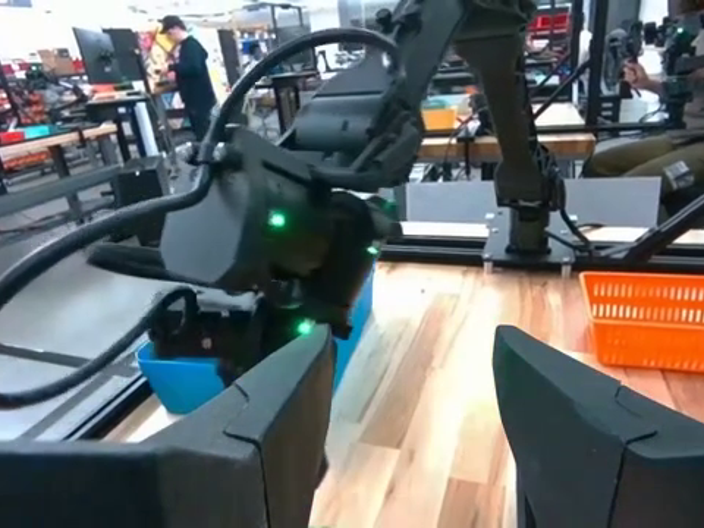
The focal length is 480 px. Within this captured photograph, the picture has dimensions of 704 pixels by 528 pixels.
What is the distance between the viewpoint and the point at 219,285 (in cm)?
22.0

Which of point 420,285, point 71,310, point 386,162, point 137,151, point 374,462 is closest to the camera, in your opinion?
point 386,162

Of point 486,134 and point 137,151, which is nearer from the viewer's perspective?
point 486,134

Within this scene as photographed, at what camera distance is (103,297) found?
287.4cm

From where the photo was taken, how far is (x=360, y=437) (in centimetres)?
41.6

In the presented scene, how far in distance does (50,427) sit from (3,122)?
274.1cm

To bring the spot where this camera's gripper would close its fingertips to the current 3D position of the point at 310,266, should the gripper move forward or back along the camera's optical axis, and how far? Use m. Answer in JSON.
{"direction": "forward", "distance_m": 0.156}

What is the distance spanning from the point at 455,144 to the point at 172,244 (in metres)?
1.547

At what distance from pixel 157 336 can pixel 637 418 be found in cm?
25.8

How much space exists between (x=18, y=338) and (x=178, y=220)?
2858 mm

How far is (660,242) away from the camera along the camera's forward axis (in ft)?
1.983

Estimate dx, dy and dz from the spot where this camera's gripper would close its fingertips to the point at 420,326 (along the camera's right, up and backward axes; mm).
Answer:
(67, -55, -462)

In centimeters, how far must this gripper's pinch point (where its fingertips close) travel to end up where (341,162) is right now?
18.5

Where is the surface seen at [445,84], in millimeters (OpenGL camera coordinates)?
(584, 1122, -2944)

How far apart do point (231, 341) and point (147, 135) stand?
4429 millimetres

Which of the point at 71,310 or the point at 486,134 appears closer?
the point at 486,134

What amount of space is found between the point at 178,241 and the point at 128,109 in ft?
14.597

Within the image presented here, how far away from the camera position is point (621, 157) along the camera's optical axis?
1640mm

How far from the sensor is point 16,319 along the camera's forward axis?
8.978 feet

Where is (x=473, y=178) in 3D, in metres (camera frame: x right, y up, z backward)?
(0.453, 0.320, -1.755)

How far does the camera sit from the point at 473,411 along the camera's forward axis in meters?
0.428

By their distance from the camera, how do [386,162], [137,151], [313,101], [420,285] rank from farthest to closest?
[137,151]
[420,285]
[313,101]
[386,162]

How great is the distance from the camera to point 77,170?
13.000 ft

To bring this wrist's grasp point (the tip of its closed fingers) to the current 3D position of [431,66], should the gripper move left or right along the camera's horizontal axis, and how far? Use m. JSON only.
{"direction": "right", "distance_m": 0.042}

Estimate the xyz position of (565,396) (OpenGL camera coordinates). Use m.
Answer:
(0.033, -0.021, -0.072)

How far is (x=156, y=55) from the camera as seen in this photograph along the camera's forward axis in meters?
4.656

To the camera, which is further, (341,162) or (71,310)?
(71,310)
